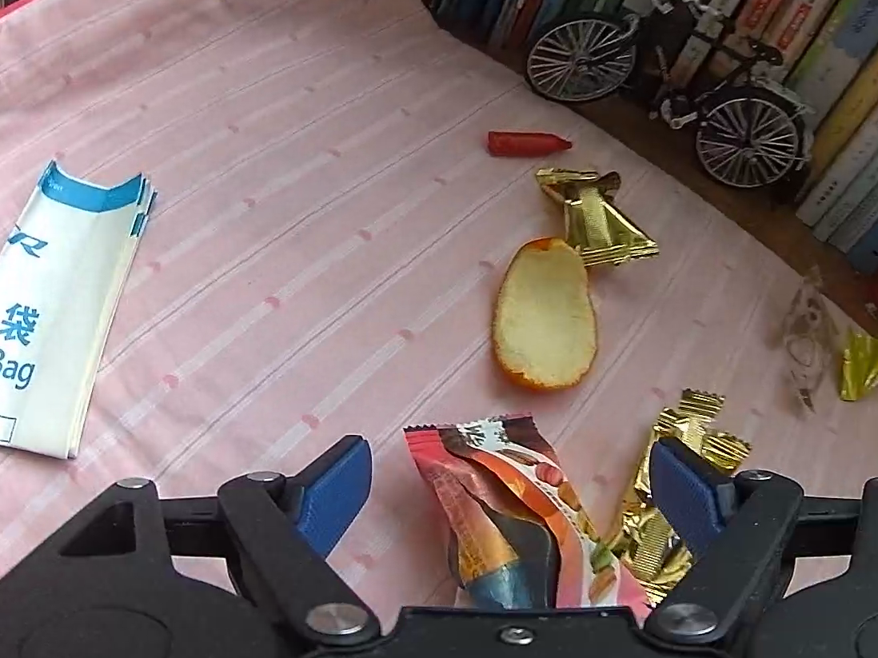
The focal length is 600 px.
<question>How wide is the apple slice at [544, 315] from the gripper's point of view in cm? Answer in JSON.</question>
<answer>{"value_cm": 4.0}</answer>
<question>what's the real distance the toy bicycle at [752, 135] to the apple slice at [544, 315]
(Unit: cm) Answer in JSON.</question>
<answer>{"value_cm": 19.1}</answer>
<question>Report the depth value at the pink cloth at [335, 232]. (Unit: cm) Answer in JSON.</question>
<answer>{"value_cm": 23.6}</answer>
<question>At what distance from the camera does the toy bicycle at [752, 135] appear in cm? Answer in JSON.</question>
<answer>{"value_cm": 32.7}</answer>
